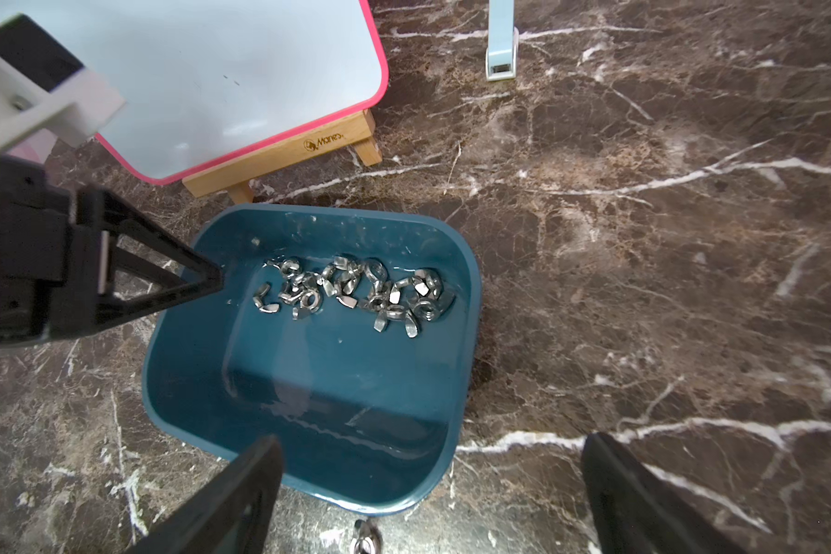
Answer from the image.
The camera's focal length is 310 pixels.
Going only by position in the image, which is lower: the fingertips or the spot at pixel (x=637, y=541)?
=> The spot at pixel (x=637, y=541).
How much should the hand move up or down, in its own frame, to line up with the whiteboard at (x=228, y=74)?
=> Up by 11.4 cm.
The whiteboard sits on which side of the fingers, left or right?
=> Left.
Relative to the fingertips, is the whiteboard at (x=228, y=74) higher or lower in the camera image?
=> Higher.
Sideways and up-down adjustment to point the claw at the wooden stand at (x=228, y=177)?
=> Left by 19.2 cm, up by 3.6 cm.
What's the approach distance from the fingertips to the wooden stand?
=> 24.1 cm.
